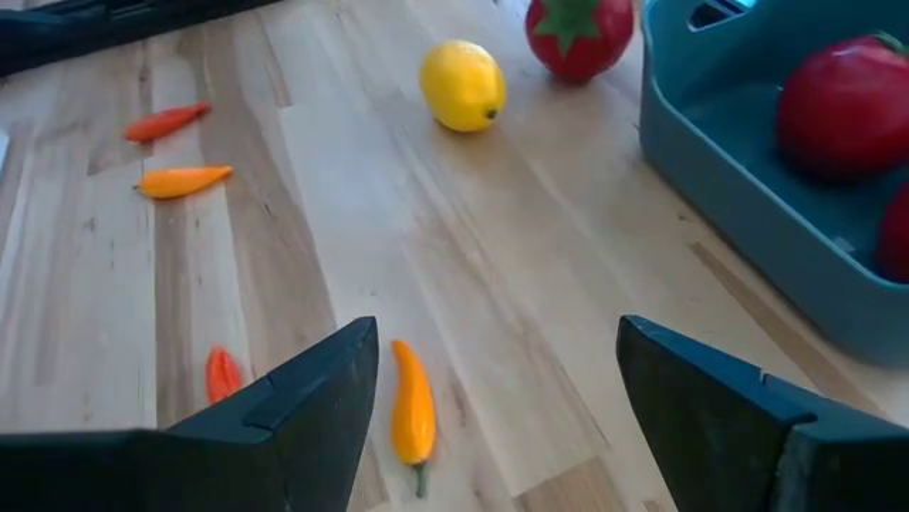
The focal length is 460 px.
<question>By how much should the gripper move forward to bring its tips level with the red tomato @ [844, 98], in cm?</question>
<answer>13.0 centimeters</answer>
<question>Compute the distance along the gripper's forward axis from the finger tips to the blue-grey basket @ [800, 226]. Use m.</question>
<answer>0.076 meters</answer>
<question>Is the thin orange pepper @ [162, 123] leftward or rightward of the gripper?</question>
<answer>left</answer>
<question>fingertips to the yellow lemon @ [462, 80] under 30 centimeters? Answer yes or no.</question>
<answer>yes</answer>
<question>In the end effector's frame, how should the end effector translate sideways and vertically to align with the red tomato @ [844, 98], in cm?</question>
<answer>16.8 centimeters right, then 5.0 centimeters up</answer>
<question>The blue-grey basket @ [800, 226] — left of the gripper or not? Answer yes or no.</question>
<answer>no</answer>
